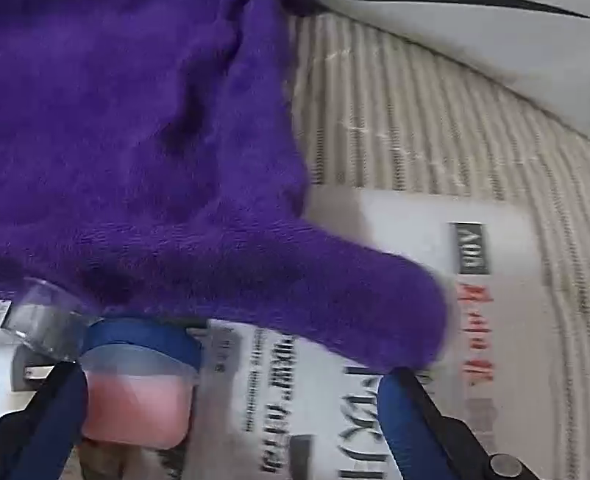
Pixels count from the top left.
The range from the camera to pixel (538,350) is 135mm.
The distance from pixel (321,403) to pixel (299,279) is 40mm.
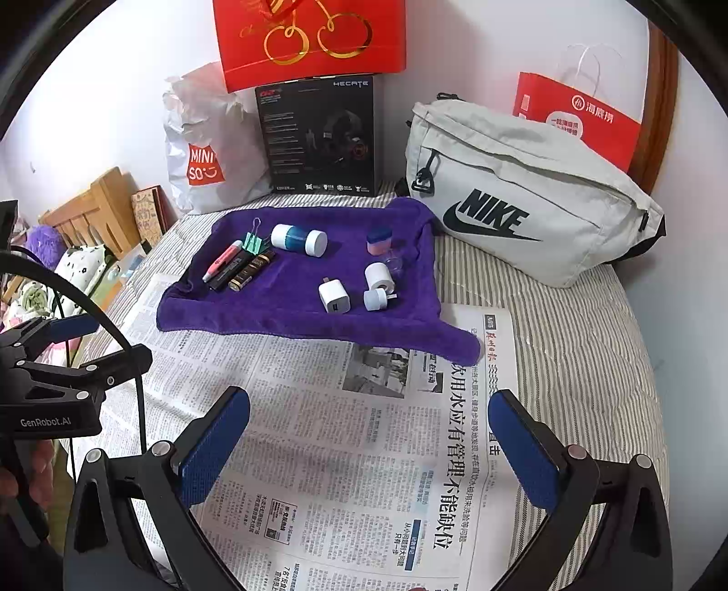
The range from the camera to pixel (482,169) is 319mm.
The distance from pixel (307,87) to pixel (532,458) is 512mm.
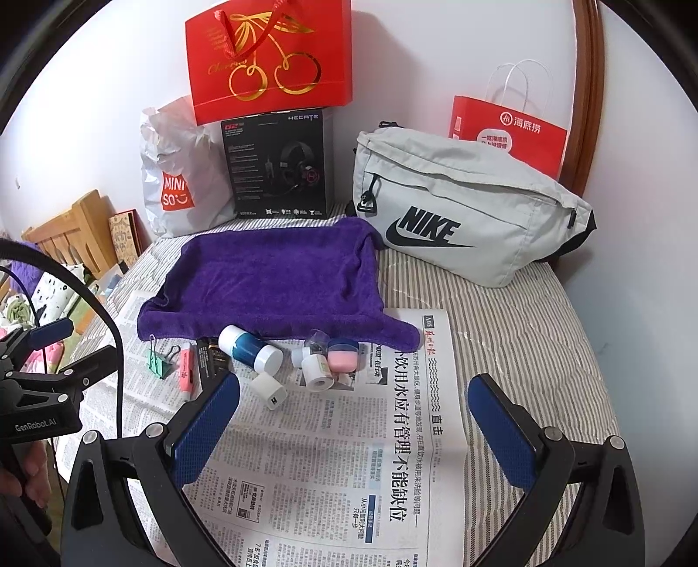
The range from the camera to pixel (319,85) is 345mm.
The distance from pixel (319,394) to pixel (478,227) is 305mm.
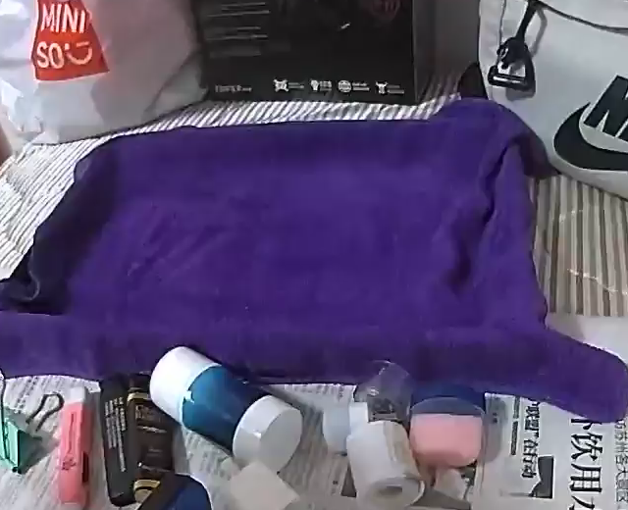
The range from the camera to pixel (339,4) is 489mm.
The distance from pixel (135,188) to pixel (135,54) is 141mm.
